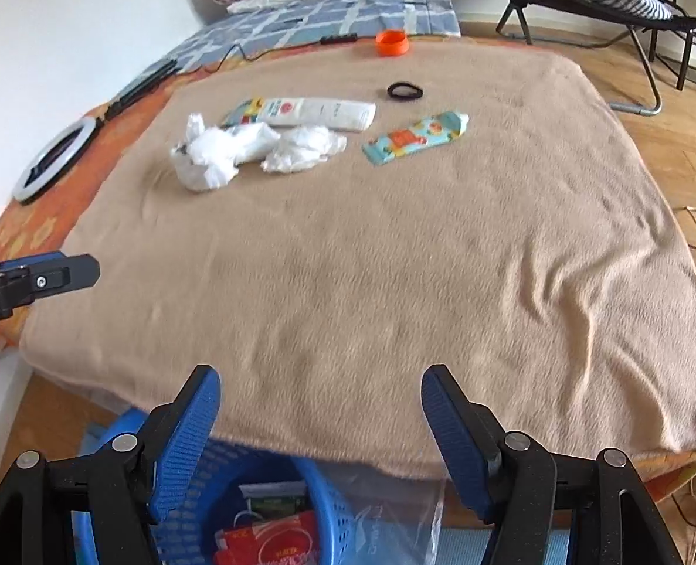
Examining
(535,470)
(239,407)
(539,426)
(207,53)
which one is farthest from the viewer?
(207,53)

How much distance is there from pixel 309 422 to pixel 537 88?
17.35 inches

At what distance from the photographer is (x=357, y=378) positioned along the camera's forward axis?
0.681ft

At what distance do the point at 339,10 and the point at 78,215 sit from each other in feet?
2.784

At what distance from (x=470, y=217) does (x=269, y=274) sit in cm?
15.6

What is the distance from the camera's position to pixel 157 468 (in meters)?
0.062

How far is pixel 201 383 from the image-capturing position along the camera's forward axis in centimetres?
9.8

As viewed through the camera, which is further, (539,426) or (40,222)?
(40,222)

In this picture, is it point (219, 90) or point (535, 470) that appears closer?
point (535, 470)

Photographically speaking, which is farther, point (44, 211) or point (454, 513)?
point (44, 211)

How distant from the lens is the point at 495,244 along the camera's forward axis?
24.0 centimetres

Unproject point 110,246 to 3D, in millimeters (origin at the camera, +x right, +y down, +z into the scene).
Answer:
(-249, -37, 319)

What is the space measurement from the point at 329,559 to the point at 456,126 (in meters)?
0.369

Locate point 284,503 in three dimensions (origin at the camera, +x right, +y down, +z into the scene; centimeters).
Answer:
(-7.8, 28.7, 40.0)

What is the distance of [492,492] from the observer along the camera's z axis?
0.186ft

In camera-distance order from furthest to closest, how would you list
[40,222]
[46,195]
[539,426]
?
[46,195] > [40,222] > [539,426]

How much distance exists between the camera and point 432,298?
229 mm

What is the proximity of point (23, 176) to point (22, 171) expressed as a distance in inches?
3.05

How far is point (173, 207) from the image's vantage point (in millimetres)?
330

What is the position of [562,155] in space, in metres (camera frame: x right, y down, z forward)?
(0.207, -0.119, 0.287)

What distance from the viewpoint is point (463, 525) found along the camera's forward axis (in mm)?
375

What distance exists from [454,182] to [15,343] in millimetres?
532

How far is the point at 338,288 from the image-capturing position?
24.4 centimetres
